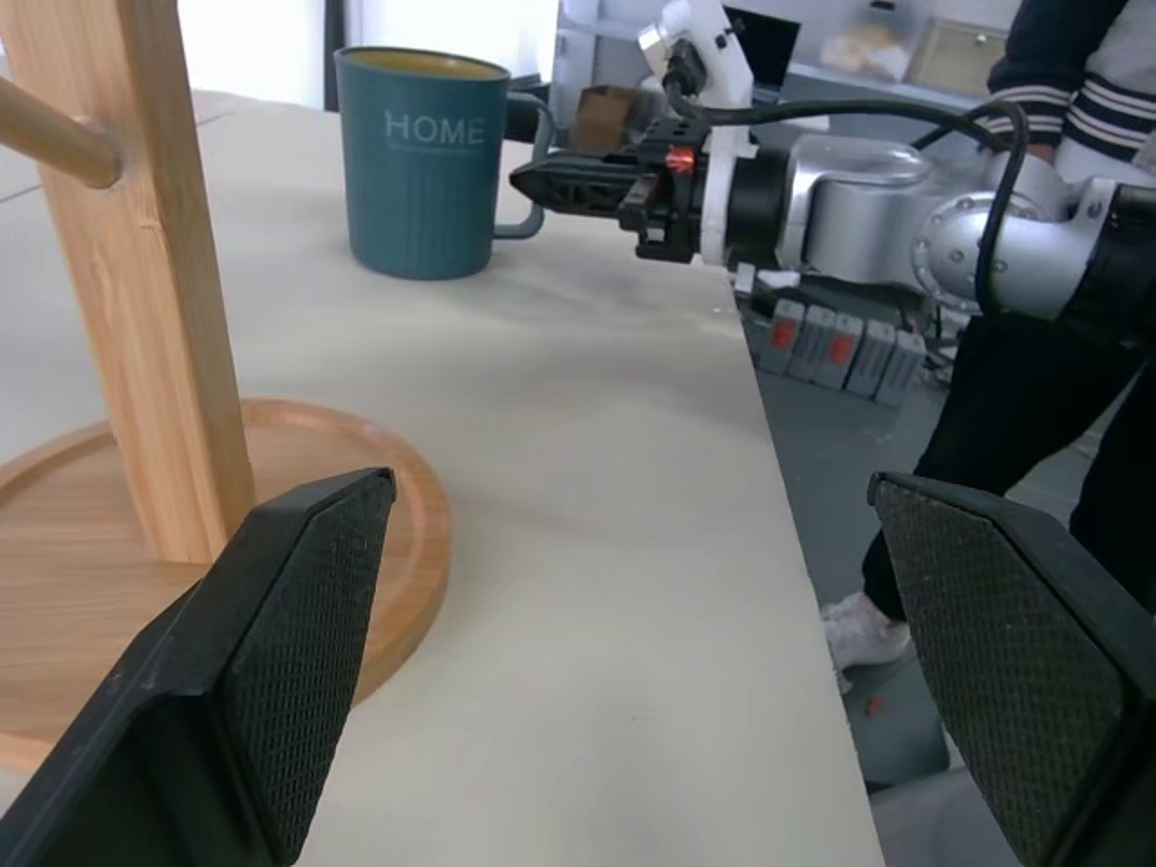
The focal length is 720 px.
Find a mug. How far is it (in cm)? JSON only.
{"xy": [423, 163], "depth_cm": 33.8}
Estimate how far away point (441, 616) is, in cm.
19.9
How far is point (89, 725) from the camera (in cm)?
5.5
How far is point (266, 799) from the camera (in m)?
0.064
